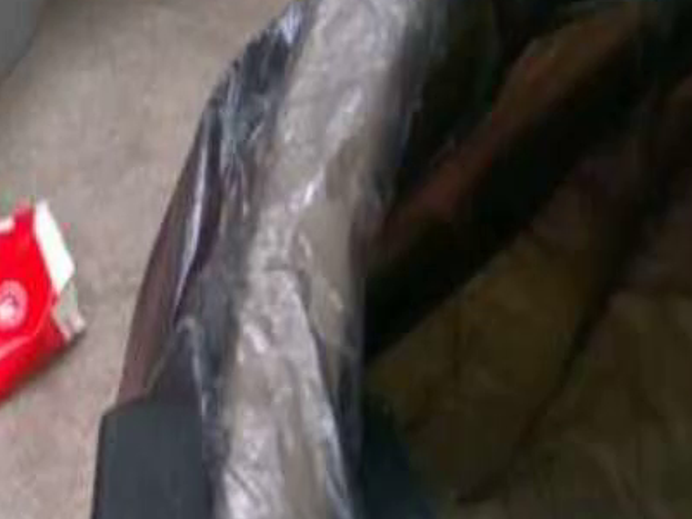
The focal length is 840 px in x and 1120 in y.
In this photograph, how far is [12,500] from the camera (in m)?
0.522

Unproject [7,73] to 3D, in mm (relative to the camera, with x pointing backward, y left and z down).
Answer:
(-890, 370, -157)

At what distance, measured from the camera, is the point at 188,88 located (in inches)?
38.03

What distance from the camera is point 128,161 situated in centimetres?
82.6

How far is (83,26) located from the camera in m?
1.024

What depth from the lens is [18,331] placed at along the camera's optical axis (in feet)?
2.036

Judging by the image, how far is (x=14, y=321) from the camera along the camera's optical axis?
2.054ft

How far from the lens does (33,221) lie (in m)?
0.682

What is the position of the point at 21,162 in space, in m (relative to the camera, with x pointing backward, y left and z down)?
(-0.795, 0.317, -0.074)

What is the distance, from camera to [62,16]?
103.9 cm

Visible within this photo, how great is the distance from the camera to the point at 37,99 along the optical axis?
2.902 ft

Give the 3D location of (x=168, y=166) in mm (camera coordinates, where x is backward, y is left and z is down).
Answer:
(-845, 179, -71)
